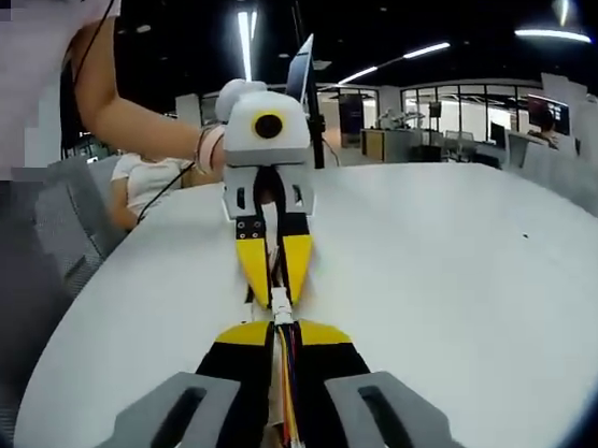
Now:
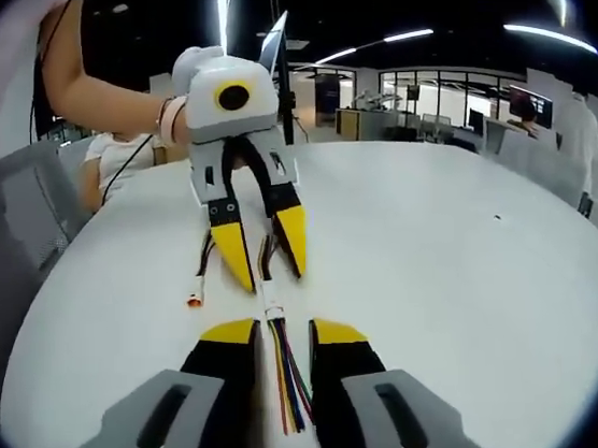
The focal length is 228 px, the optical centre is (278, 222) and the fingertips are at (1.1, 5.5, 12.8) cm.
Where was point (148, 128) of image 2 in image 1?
[186, 155]
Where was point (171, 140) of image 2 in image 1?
[209, 168]
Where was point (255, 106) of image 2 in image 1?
[287, 137]
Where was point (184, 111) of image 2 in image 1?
[222, 139]
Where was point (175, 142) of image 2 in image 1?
[213, 169]
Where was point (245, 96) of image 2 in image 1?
[279, 126]
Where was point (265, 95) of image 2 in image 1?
[296, 126]
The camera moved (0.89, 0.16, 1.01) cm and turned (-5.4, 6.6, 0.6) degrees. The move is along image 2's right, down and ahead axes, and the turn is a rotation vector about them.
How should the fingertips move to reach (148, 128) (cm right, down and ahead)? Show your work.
In image 1: (186, 155)
Lens distortion: too large to triangulate
Estimated depth ≈ 22.5 cm
Right of the camera ≈ -15.6 cm
Down from the camera ≈ -11.4 cm
From the fingertips = (right, down, depth) − fingertips = (-15.6, -11.4, 22.5) − (1.1, 5.5, 12.8) = (-16.7, -16.9, 9.7) cm
Would the fingertips close on that exact spot? no
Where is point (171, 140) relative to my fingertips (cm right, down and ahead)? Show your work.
In image 1: (209, 168)
Lens distortion: too large to triangulate
Estimated depth ≈ 21.4 cm
Right of the camera ≈ -11.5 cm
Down from the camera ≈ -8.9 cm
From the fingertips = (right, down, depth) − fingertips = (-11.5, -8.9, 21.4) − (1.1, 5.5, 12.8) = (-12.6, -14.4, 8.6) cm
Would the fingertips close on that exact spot? no
